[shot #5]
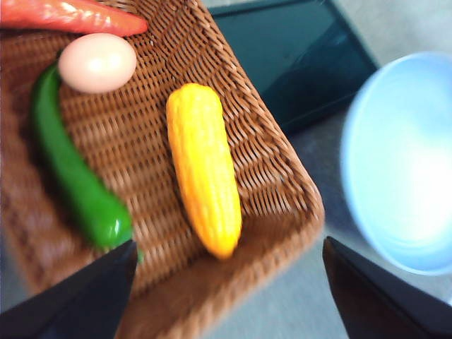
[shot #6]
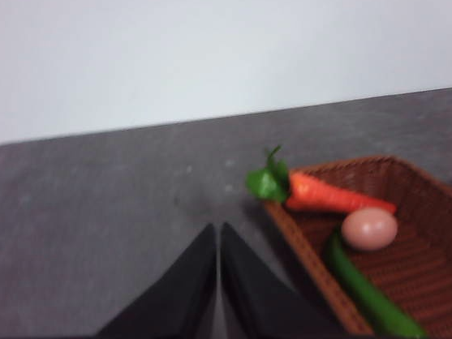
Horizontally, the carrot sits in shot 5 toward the left.
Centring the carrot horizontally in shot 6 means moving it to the left.
